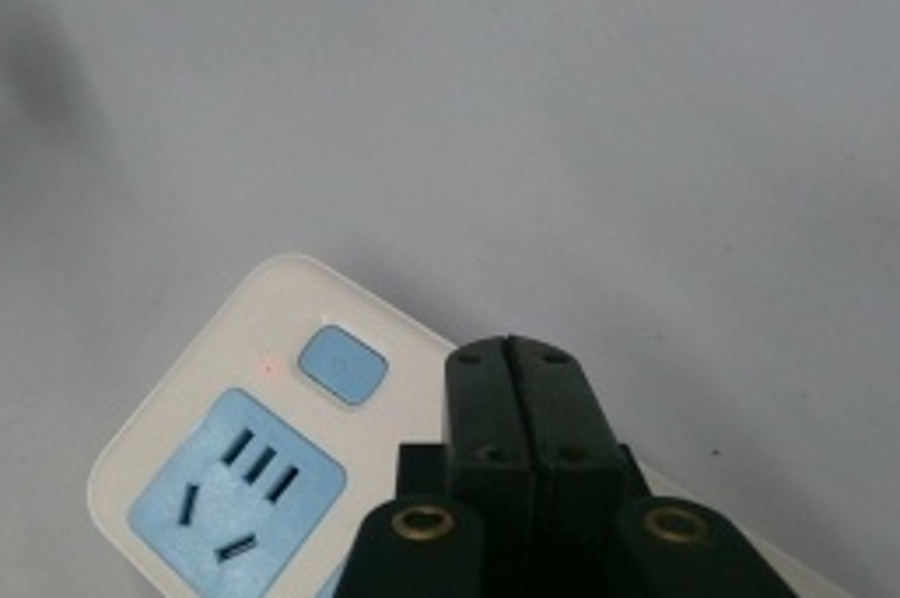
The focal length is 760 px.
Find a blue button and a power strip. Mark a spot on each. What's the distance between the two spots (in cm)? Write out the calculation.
Blue button: at (341, 361), depth ≈ 15.2 cm
Power strip: at (243, 473), depth ≈ 14.7 cm
Gap across the image ≈ 2.8 cm
Depth gap = 15.2 - 14.7 = 0.5 cm
Distance = sqrt(gap across the image^2 + depth gap^2) = sqrt(2.8^2 + 0.5^2) = 2.8 cm
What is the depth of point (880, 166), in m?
0.172
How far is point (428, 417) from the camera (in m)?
0.143
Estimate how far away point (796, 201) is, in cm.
17.4
